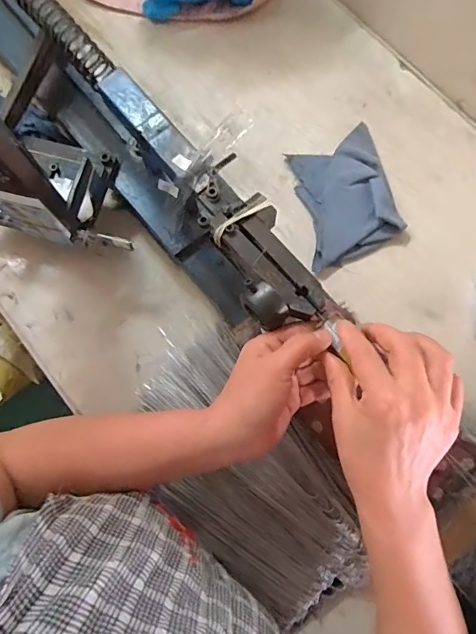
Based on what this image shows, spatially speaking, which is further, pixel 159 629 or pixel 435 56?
pixel 435 56

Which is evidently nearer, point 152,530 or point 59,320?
point 152,530

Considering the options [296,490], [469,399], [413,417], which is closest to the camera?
[413,417]

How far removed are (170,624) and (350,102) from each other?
1.975ft

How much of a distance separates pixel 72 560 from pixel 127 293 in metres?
0.33

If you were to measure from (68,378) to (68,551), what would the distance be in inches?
11.09

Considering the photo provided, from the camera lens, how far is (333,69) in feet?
1.99

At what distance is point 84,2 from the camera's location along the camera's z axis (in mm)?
635

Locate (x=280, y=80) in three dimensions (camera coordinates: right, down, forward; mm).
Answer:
(56, -316, 603)

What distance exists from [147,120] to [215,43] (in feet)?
0.99

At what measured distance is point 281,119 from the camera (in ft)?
1.94

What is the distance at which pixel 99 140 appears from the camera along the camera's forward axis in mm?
541

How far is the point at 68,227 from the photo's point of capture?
1.450ft

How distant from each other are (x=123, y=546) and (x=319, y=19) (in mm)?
679

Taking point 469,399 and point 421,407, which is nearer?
point 421,407

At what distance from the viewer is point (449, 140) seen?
0.59 m

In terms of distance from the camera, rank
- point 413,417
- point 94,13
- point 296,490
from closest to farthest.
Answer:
1. point 413,417
2. point 296,490
3. point 94,13

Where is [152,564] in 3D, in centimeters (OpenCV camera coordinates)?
(-5.5, 15.8, 28.8)

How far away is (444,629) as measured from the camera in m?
0.29

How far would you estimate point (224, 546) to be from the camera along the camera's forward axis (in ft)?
1.50

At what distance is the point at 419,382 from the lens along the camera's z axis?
300mm

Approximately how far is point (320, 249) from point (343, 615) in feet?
1.26

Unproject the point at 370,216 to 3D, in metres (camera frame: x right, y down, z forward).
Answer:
(0.157, -0.119, 0.534)
